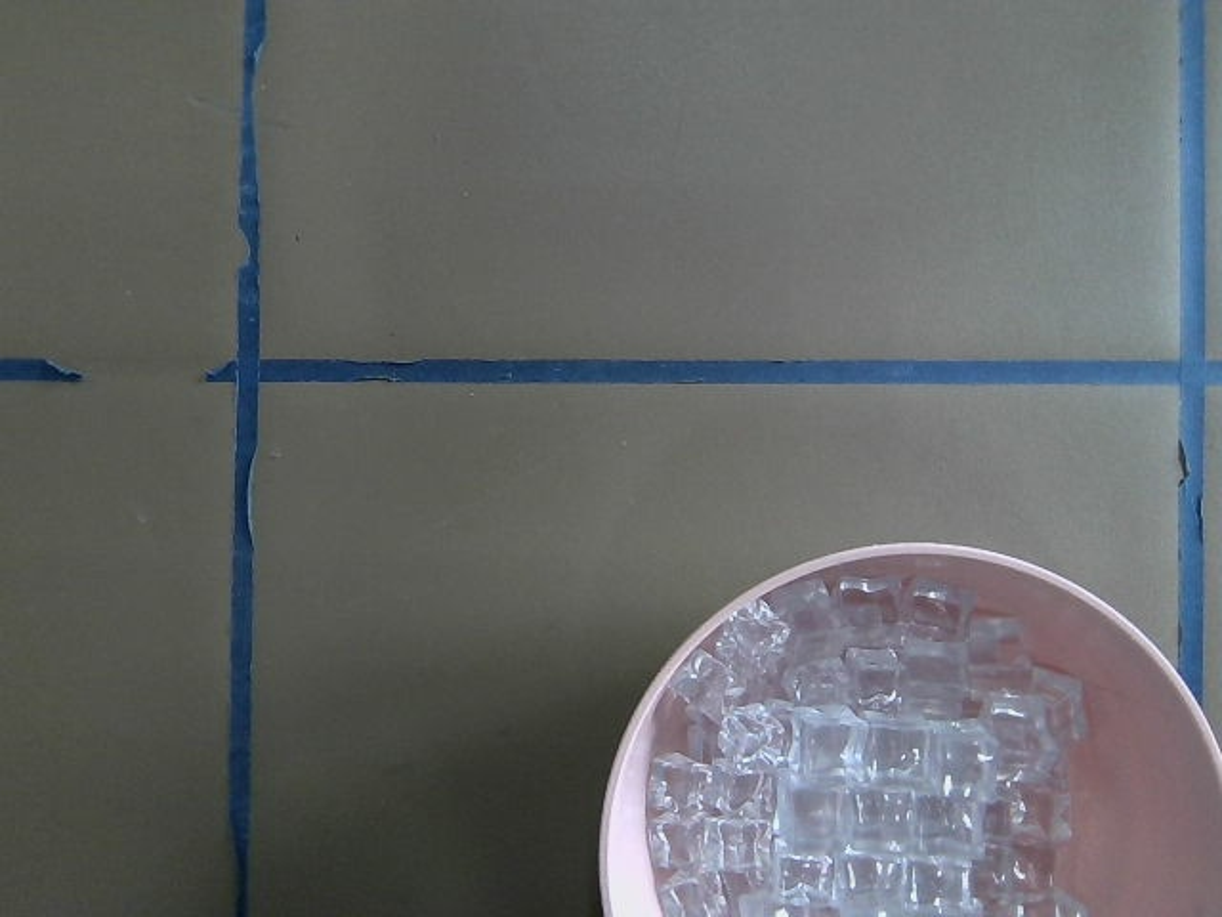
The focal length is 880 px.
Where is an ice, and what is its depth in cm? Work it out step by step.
Location: (676, 778)
Edge pixels: (648, 783), (709, 783)
Span in the image = 709 - 648 = 61 px
Actual span ≈ 2.3 cm
Depth = focal length · actual span / span in the image = 880 · 2.3 / 61 = 33.2 cm
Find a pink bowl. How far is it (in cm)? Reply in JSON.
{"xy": [1142, 854], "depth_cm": 30.9}
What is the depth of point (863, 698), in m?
0.33
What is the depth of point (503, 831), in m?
0.38
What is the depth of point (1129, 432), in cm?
37.1
